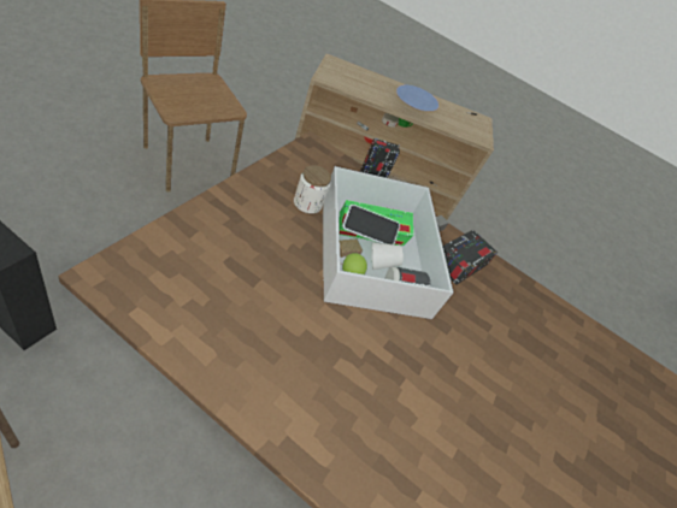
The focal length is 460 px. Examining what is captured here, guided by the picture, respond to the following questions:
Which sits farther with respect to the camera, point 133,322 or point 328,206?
point 328,206

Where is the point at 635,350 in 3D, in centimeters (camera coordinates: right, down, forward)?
(88.2, 28.8, 140.1)

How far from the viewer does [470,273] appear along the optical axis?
1368mm

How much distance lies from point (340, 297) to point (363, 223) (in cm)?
22.1

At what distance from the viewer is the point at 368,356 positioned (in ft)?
3.630

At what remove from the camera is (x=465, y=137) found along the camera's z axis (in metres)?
2.191

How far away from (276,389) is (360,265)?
380 millimetres

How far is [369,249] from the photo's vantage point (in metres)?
1.341

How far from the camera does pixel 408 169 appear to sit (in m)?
2.456

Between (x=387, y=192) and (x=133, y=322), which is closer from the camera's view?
(x=133, y=322)

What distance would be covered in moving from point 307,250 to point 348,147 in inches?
50.60

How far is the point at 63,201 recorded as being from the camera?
89.18 inches

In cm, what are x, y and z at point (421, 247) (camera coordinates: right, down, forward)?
(24.6, -2.0, 138.4)

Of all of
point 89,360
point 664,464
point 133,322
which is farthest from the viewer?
point 89,360

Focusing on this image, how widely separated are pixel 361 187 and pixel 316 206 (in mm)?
162

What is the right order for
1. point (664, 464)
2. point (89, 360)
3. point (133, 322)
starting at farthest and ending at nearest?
point (89, 360) > point (664, 464) > point (133, 322)

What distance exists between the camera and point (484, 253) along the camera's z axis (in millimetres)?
1383

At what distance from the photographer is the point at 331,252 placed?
46.69 inches

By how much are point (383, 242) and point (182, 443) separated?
1.120 metres

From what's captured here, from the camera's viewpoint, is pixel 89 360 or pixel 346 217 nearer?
pixel 346 217

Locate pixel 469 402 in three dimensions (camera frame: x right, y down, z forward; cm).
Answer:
(31.0, 35.2, 110.8)

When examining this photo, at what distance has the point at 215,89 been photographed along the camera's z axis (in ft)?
8.101

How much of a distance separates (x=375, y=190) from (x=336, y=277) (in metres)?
0.420
